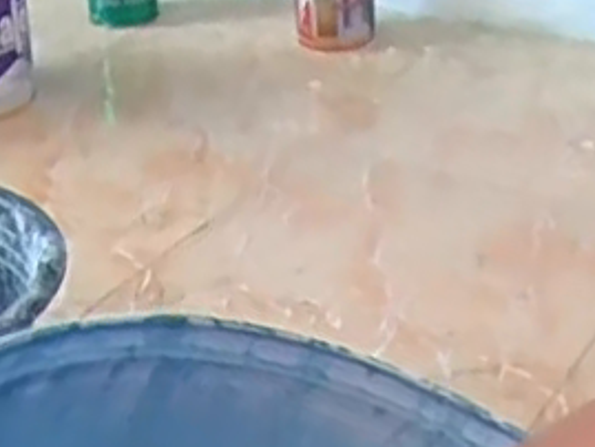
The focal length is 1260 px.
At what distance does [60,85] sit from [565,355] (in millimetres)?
796

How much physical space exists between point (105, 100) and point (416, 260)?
1.991ft

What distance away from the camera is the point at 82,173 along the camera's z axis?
1.373 m

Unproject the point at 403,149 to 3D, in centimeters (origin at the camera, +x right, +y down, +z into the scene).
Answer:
(10.9, -7.7, 130.5)

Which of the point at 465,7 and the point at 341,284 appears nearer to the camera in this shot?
the point at 341,284

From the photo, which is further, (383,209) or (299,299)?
(383,209)

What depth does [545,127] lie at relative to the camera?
126.1 cm

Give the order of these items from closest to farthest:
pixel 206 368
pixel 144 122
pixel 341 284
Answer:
pixel 206 368 < pixel 341 284 < pixel 144 122

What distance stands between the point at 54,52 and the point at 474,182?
0.619 metres

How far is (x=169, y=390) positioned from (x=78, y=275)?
890 mm

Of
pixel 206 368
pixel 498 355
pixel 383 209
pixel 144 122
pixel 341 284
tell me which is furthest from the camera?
pixel 144 122

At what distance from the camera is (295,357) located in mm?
357

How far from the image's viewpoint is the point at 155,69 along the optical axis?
5.490ft

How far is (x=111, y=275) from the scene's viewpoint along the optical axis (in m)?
1.203

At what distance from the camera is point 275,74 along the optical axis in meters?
1.592

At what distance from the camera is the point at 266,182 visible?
1265mm

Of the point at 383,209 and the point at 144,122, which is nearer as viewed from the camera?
the point at 383,209

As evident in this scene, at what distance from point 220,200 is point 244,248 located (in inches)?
3.65

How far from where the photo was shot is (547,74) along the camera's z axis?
4.465ft

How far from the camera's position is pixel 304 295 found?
43.80 inches

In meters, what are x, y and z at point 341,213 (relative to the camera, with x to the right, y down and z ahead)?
(0.043, -0.010, 1.247)

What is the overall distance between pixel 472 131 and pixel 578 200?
0.135 meters

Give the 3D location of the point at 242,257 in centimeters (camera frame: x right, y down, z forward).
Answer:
(-5.0, 3.1, 114.3)
